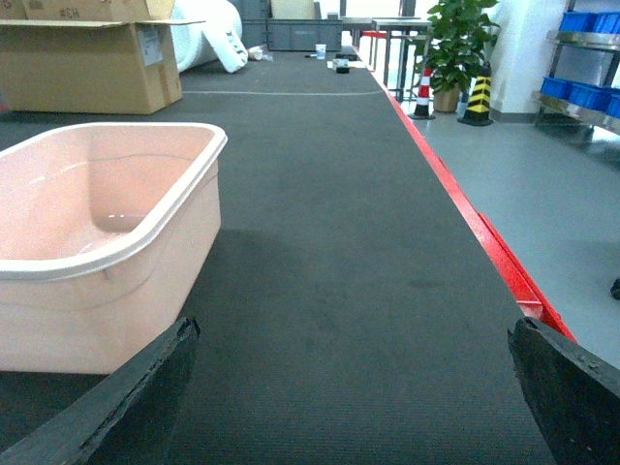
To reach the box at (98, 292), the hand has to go left.
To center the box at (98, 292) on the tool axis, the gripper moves 0.164 m left and 0.096 m down.
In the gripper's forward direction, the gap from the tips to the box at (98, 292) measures 0.137 m.
